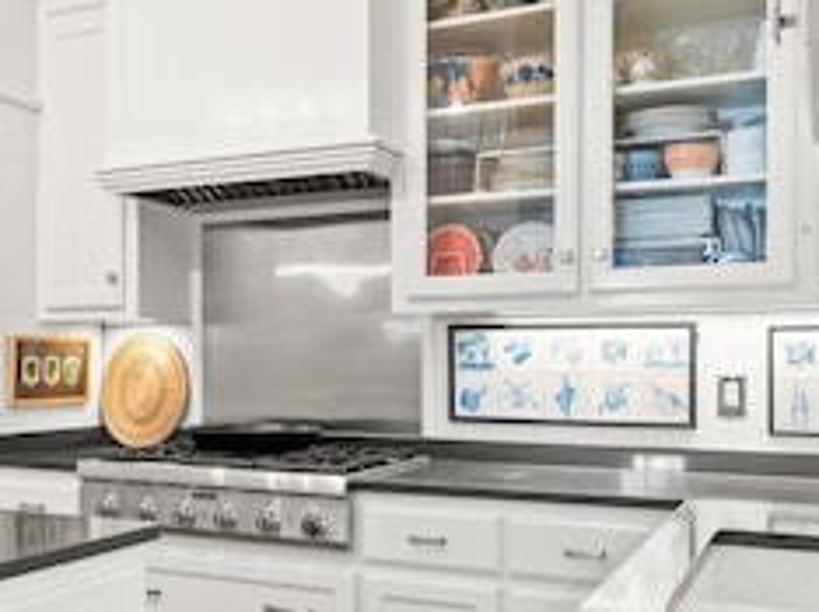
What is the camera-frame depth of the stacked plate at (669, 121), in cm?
274.8
